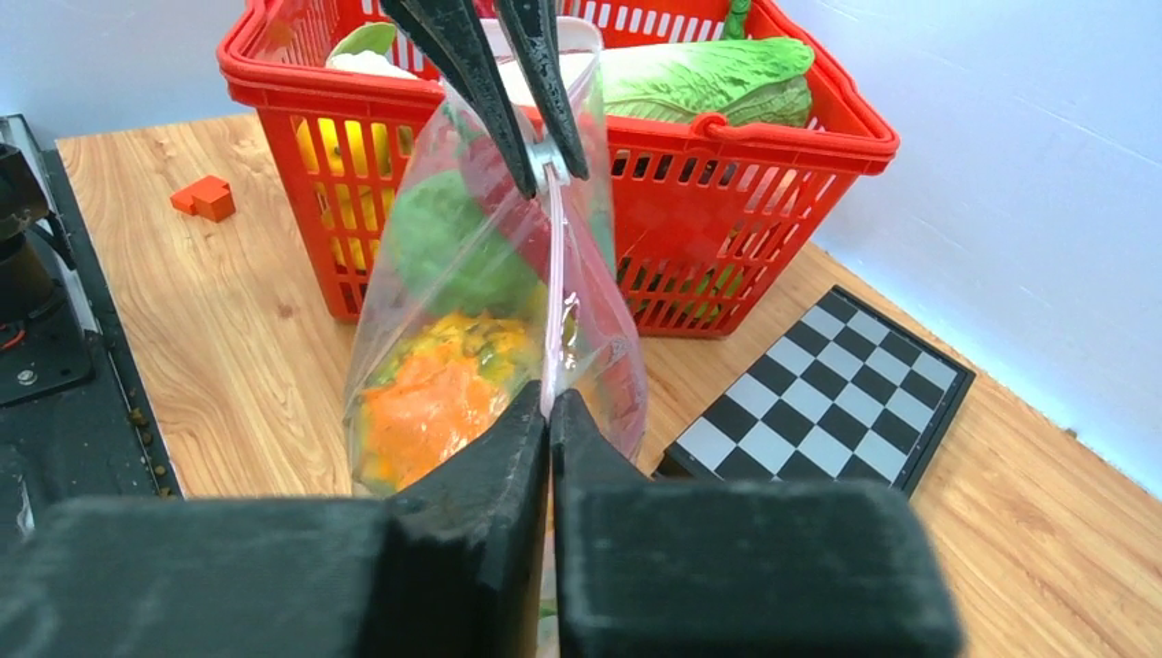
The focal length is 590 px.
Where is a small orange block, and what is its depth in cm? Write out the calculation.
Location: (203, 199)
Endpoints: (186, 213), (230, 189)
Span in pixels = √((230 − 186)² + (213 − 189)²) = 50 px
Physical span ≈ 4.9 cm
Distance from the camera = focal length × physical span / span in pixels = 590 × 4.9 / 50 = 57.8 cm
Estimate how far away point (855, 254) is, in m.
0.73
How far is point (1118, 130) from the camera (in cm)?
50.7
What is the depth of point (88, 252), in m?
0.53
